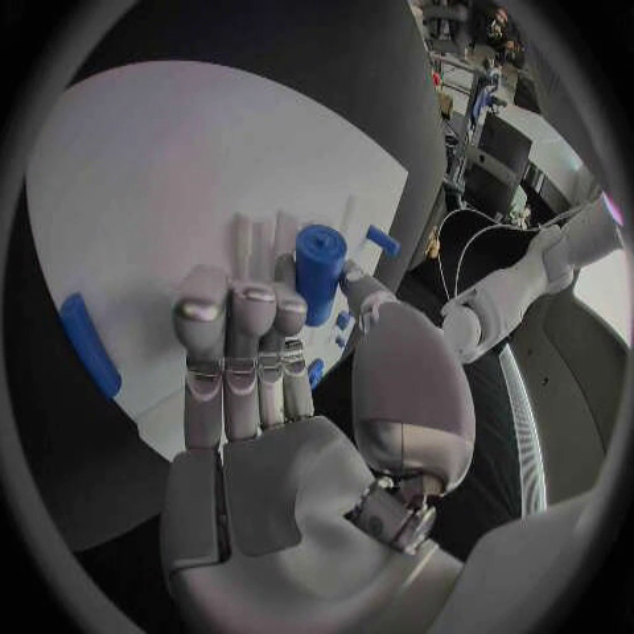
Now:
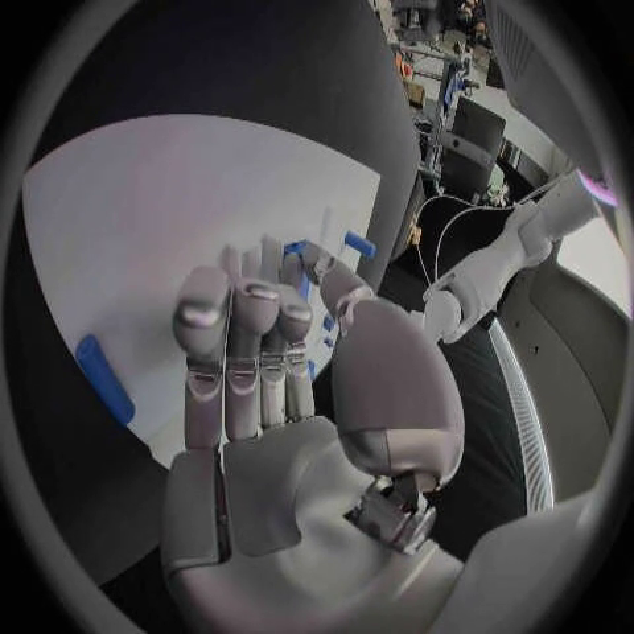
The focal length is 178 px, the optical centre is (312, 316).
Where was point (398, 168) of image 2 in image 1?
[424, 170]
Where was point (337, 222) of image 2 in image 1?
[360, 213]
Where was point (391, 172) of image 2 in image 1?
[418, 171]
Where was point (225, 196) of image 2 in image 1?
[236, 156]
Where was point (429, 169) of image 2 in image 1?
[453, 182]
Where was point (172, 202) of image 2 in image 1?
[176, 154]
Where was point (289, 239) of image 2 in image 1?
[307, 219]
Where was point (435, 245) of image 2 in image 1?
[456, 259]
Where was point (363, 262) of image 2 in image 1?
[384, 261]
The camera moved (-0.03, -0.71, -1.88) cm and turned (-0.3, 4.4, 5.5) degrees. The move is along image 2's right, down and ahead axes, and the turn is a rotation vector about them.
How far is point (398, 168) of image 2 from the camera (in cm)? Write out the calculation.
In image 1: (424, 170)
Lens distortion: too large to triangulate
Depth by eye ≈ 32.6 cm
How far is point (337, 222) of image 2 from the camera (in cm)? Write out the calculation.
In image 1: (360, 213)
Lens distortion: too large to triangulate
Depth by eye ≈ 21.1 cm
